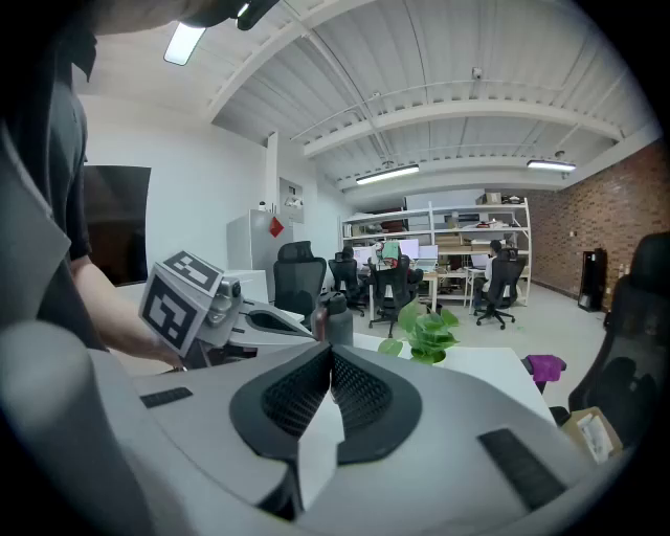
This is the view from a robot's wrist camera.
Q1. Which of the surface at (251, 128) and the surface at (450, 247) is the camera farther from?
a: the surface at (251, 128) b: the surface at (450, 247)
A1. b

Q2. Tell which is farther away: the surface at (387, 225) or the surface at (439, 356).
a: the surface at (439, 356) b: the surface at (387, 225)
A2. b

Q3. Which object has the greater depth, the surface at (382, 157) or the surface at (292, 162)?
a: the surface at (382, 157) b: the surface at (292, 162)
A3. a

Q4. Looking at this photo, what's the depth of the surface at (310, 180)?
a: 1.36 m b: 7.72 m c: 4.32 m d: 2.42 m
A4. d

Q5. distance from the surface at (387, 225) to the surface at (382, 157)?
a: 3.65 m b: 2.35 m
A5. b

